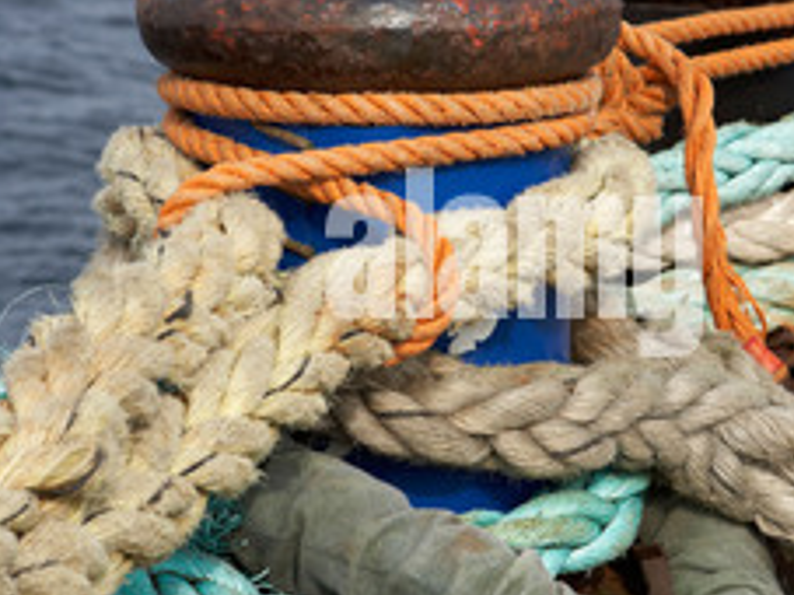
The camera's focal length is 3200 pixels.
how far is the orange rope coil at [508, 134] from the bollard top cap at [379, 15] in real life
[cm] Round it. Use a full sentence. The distance from the bollard top cap at [379, 15] to the orange rope coil at [508, 134] is 13 cm.
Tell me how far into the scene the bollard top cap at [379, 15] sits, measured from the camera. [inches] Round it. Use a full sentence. The distance from the camera to the bollard top cap at [379, 15] is 86 in.
